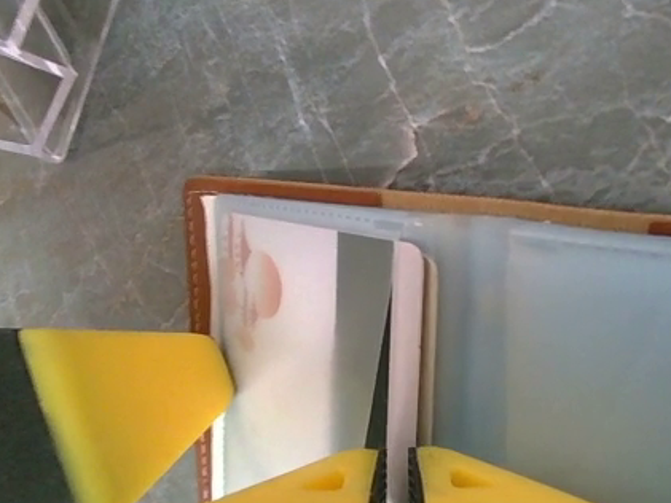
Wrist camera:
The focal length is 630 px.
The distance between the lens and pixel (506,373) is 0.088 metres.
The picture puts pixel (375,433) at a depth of 0.097 metres.
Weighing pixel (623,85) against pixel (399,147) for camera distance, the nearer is pixel (623,85).
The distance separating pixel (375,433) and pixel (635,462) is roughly 0.038 metres.
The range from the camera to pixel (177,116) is 0.144 metres.
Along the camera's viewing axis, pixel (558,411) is 0.083 metres out.
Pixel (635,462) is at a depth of 0.076 metres.
